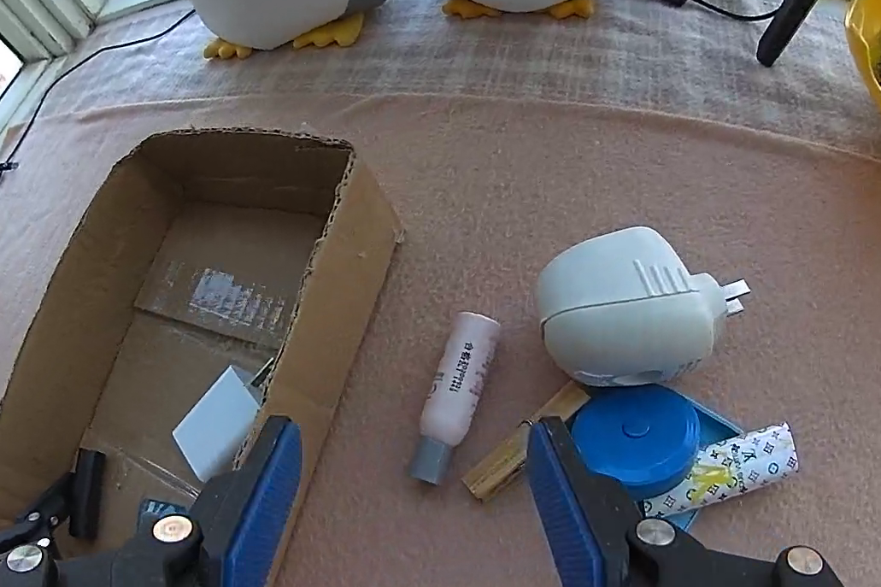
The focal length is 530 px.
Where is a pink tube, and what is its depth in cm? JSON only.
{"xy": [460, 393], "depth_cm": 20.8}
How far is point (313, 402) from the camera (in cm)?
21.0
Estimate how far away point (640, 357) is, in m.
0.171
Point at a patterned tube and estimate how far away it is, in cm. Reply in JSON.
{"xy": [744, 468], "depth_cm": 16.4}
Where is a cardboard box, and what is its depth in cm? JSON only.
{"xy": [364, 255], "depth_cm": 22.9}
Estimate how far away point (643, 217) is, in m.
0.236
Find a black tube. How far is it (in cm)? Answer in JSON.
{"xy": [88, 494], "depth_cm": 23.6}
